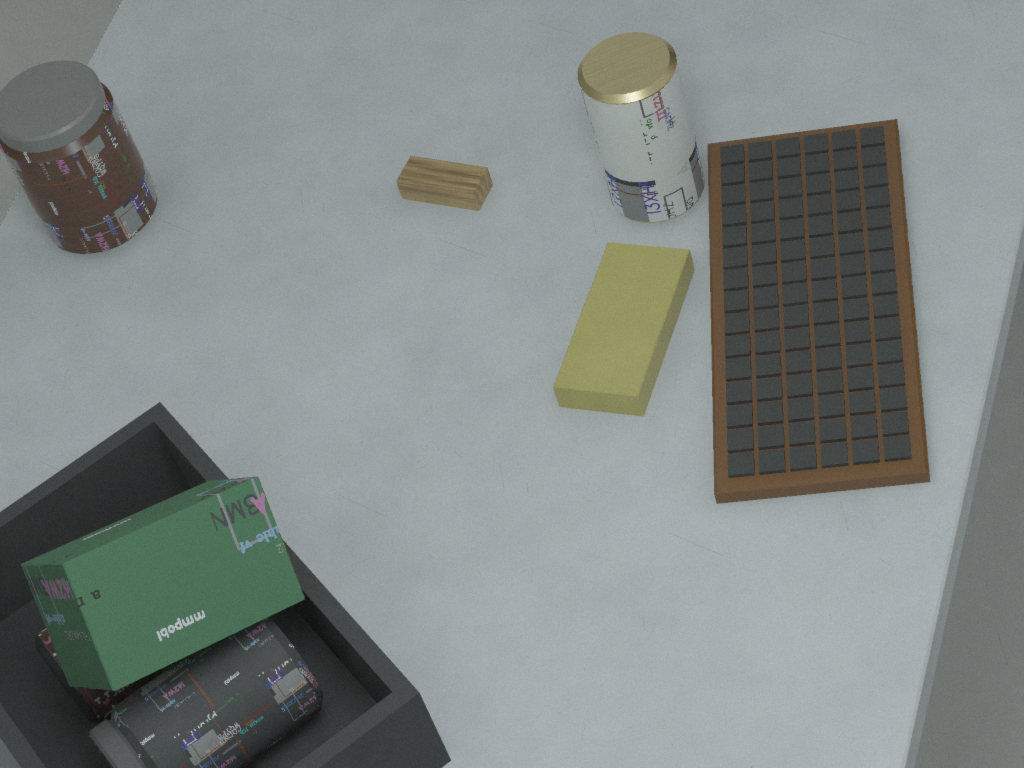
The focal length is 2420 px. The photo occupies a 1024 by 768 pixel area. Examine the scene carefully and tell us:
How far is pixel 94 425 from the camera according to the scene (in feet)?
5.387

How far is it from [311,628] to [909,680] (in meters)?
0.368

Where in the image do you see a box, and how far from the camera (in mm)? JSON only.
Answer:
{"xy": [163, 583], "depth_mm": 1356}

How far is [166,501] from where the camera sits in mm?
1426

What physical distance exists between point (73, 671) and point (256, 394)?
30.3 centimetres

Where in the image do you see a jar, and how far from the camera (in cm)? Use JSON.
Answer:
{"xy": [75, 157], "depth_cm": 167.3}

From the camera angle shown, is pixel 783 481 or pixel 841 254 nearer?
pixel 783 481

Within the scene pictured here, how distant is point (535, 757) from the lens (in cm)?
139.9

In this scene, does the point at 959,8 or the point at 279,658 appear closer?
the point at 279,658

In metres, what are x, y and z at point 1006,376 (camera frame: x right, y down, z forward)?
(0.463, -0.007, 2.265)

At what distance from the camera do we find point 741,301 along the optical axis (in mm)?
1561

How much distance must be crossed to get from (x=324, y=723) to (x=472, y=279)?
354 millimetres

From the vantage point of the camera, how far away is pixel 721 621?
4.689 feet

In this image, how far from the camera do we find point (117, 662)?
1339mm

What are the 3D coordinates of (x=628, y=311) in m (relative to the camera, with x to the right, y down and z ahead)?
(0.076, -0.047, 1.570)

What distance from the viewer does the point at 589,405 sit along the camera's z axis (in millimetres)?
1548

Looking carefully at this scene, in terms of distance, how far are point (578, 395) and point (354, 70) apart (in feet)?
1.301

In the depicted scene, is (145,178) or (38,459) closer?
(38,459)

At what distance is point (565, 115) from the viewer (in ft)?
5.681
